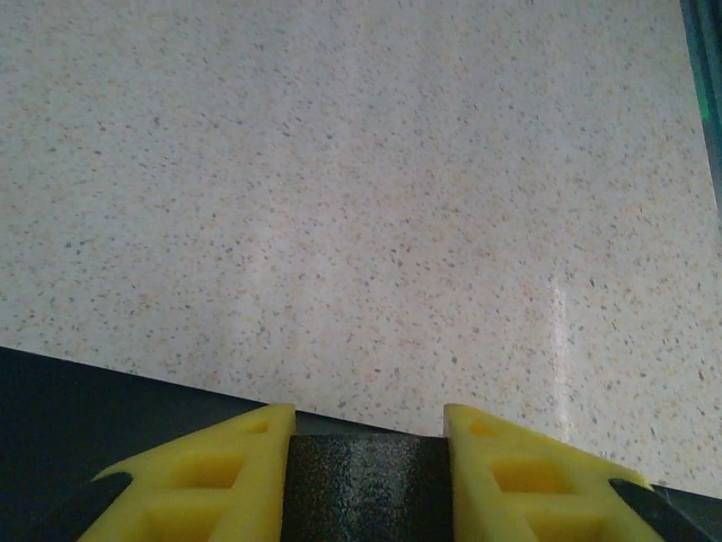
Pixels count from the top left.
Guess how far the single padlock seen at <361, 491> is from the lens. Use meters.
0.079 m
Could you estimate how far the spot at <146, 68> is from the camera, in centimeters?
33.9 cm
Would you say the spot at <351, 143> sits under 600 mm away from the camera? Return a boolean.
true
